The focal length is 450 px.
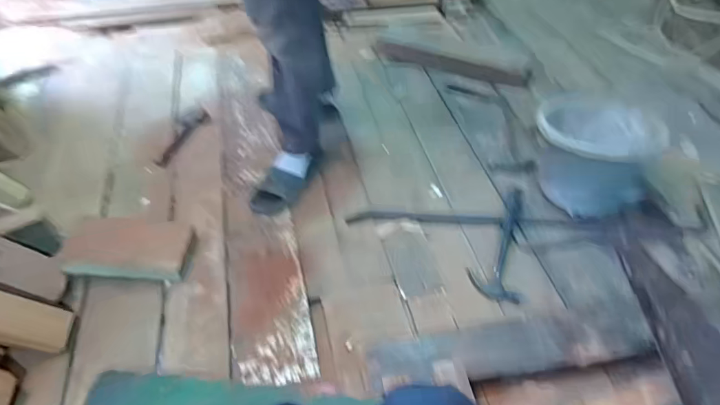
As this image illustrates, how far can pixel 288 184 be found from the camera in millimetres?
1242

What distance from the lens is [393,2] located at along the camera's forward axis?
6.005 ft

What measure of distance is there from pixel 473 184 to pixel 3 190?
4.197ft

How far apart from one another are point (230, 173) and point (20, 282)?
0.556 m

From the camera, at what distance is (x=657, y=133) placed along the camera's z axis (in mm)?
1076

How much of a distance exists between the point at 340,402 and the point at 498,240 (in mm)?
553

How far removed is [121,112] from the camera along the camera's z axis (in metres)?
1.528

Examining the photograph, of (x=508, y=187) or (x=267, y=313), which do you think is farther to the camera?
(x=508, y=187)

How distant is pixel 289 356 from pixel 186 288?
1.034 ft

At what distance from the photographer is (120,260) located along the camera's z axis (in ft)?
3.721

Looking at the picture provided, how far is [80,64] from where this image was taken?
5.703ft

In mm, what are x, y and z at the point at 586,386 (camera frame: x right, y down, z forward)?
(434, 352, 866)

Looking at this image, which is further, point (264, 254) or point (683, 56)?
point (683, 56)

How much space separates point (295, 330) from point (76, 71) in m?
1.409

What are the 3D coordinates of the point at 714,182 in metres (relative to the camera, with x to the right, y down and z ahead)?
(0.943, -0.054, 1.200)

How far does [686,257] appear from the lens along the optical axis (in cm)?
104.0

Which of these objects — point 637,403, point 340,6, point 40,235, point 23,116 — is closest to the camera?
point 637,403

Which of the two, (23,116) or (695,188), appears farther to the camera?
(23,116)

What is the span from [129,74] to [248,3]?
2.881ft

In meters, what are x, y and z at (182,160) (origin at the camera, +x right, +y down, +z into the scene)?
(-0.539, -0.128, 1.368)

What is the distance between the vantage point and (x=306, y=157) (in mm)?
1307

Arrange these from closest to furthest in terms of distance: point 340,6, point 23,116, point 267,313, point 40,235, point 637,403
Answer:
point 637,403, point 267,313, point 40,235, point 23,116, point 340,6

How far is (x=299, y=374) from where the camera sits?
0.927m
